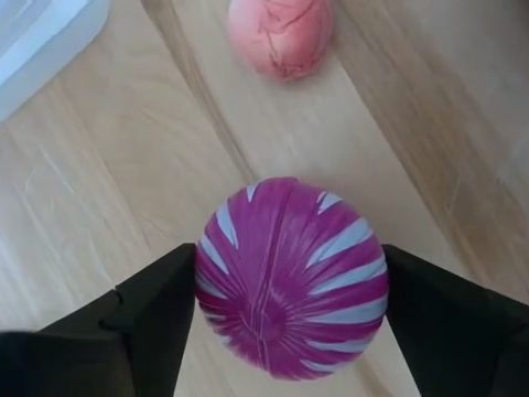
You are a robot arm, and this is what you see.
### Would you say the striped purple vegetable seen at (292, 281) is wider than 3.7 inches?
No.

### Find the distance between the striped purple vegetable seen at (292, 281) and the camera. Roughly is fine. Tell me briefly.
The distance between the lens and the striped purple vegetable seen at (292, 281) is 3 inches.

